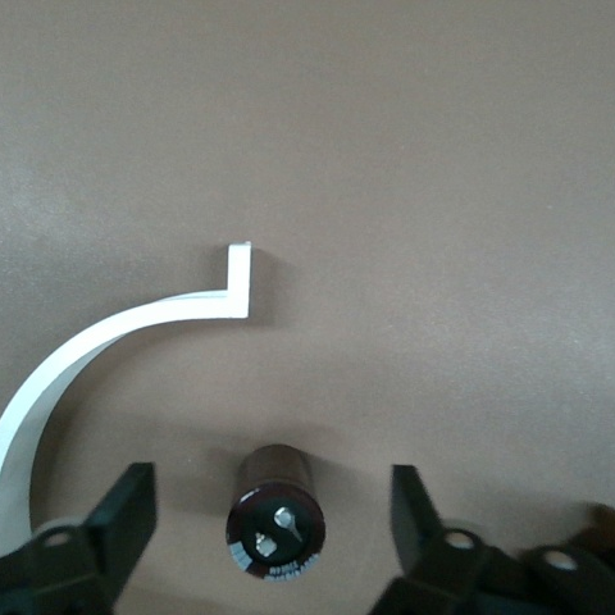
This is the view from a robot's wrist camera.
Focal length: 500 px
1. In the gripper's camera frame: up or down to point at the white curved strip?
down
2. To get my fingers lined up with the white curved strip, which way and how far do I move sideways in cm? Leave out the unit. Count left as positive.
9.3
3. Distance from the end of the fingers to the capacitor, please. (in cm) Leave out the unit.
1.7
